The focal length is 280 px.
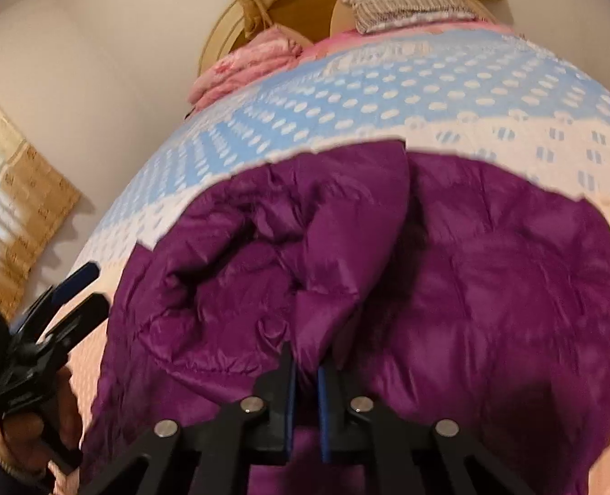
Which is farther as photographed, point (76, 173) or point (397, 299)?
point (76, 173)

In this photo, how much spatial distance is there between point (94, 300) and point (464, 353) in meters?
0.208

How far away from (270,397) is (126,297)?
287 mm

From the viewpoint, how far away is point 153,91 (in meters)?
1.752

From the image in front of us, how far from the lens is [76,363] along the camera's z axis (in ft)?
1.067

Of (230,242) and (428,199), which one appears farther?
(230,242)

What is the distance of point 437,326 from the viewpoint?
0.131 meters

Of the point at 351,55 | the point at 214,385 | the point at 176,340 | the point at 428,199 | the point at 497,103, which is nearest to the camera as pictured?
the point at 214,385

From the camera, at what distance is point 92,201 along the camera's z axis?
148.2 centimetres

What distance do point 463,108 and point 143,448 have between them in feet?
1.402

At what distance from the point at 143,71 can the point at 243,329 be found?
7.831ft

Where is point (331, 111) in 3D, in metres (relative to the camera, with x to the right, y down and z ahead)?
(0.046, -0.237, 0.441)

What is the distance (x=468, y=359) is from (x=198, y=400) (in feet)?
0.543

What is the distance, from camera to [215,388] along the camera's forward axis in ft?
0.472

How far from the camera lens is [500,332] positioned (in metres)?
0.111

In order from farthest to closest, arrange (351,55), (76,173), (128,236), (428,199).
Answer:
(76,173), (351,55), (128,236), (428,199)

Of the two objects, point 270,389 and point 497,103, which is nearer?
point 270,389

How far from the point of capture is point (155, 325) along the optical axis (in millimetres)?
178

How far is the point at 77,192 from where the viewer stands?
4.374 ft

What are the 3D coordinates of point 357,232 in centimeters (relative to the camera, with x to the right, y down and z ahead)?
(2.8, -0.8, 14.6)

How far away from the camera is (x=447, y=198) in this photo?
0.190 m

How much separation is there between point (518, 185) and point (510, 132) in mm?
122

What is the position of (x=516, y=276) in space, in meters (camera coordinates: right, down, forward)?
(0.118, 0.012, 0.122)
